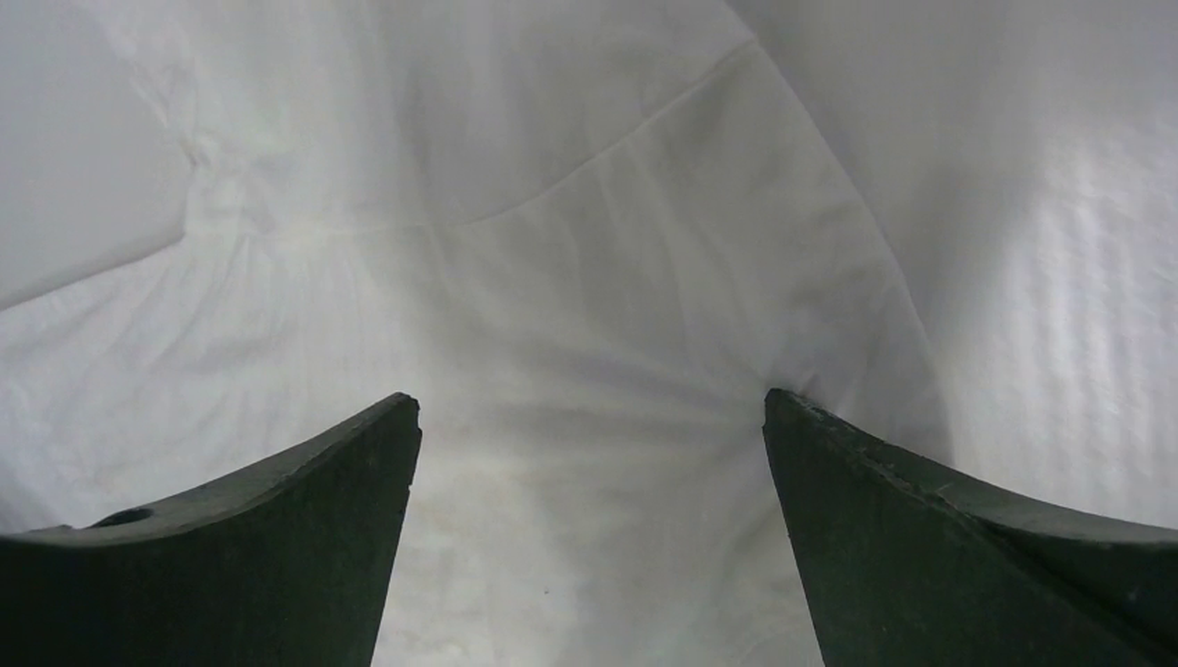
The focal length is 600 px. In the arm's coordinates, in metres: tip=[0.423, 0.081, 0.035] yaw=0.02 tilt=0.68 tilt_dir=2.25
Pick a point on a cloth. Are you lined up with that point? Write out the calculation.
Cloth: pixel (584, 278)
Spot straight below the gripper: (625, 373)
Error right in the picture ≈ -0.011 m
Error up in the picture ≈ 0.026 m
Picture right, in the arm's axes = (cos(yaw), sin(yaw)) = (cos(0.02), sin(0.02)) = (1.000, 0.020)
Picture up, in the arm's axes = (-sin(yaw), cos(yaw)) = (-0.020, 1.000)
Move = error right · picture right + error up · picture up = -0.011 · (1.000, 0.020) + 0.026 · (-0.020, 1.000) = (-0.012, 0.026) m
New position = tip + move = (0.423, 0.081) + (-0.012, 0.026) = (0.411, 0.107) m
Distance to move = √((-0.012)² + 0.026²) = 0.029 m
Lined up (within 0.02 m)? 0.029 ≥ 0.02, so no
